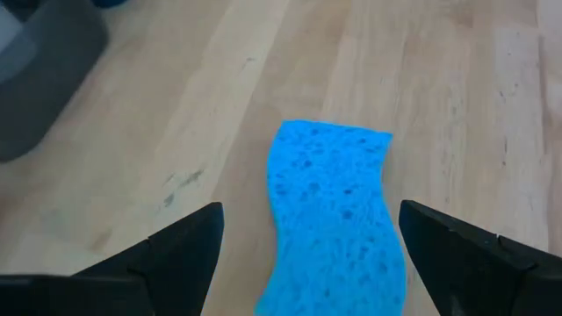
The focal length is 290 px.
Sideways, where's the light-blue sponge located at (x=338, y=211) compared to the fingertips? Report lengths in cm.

Right by 2.0 cm

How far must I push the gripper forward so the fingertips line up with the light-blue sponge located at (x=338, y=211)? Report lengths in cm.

4.0 cm

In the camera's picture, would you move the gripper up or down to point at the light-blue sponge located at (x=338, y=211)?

Down

